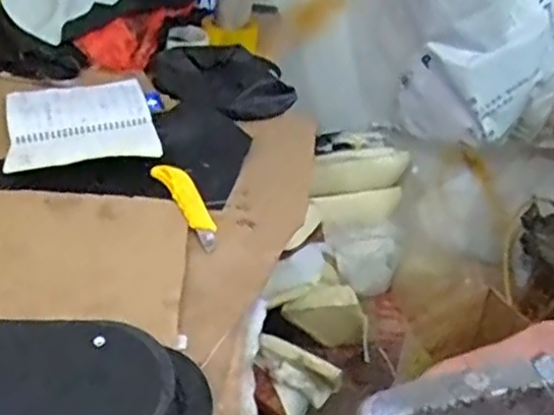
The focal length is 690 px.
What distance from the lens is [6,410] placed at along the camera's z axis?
0.574m

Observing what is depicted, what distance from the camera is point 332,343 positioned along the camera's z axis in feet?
5.294

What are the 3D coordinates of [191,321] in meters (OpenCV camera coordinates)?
(-0.092, 0.124, 0.749)

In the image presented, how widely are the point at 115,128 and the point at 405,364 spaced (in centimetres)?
77.1

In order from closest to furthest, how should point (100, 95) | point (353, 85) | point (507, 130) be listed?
point (100, 95), point (507, 130), point (353, 85)

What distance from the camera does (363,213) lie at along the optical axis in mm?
1645

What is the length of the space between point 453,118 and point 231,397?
1051 millimetres

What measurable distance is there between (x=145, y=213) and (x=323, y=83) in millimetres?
1005

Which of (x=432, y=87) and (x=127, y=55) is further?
(x=432, y=87)

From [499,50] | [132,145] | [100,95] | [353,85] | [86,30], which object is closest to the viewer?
[132,145]

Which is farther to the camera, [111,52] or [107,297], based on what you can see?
[111,52]

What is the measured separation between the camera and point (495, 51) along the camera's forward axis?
1.349 metres

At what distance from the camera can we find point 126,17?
1237 millimetres

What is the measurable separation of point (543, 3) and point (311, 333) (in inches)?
33.61

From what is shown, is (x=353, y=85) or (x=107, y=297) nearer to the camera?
(x=107, y=297)

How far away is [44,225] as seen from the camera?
0.831 metres

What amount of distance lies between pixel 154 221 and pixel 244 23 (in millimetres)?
576

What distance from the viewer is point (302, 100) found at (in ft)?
5.899

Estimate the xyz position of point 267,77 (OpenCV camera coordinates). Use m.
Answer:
(-0.016, -0.217, 1.154)

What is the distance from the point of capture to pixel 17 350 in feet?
2.011

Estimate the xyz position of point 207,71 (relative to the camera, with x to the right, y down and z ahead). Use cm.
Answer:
(-11.7, -22.8, 115.5)

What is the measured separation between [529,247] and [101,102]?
1.174m

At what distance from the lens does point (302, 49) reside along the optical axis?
1.699 metres
